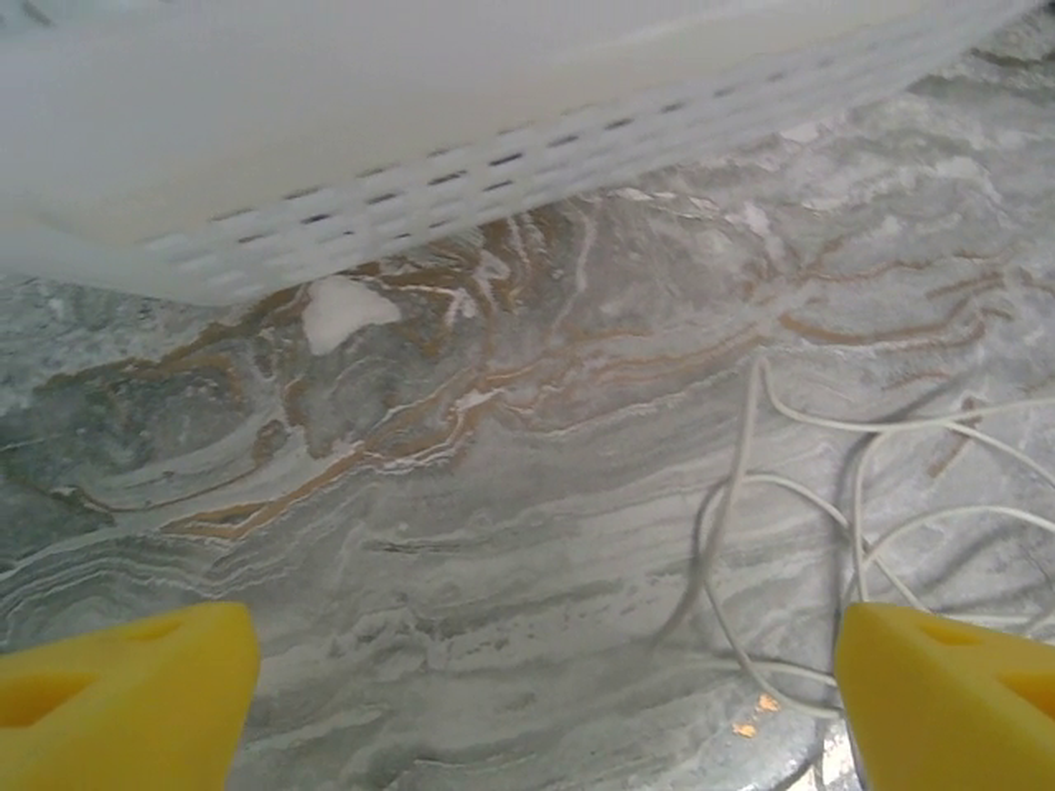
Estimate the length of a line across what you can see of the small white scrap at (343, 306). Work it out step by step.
Real span ≈ 1.8 cm
Opposite edges: (304, 325), (375, 292)
Apparent span = √((375 - 304)² + (325 - 292)²) = 78 px
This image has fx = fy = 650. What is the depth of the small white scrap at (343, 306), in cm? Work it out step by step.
Distance from the camera = focal length × real span / apparent span = 650 × 1.8 / 78 = 15.0 cm
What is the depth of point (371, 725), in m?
0.130
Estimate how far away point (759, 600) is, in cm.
14.1
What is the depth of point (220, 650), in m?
0.086
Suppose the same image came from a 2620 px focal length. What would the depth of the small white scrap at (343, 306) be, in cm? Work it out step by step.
Distance from the camera = focal length × real span / apparent span = 2620 × 1.8 / 78 = 60.5 cm
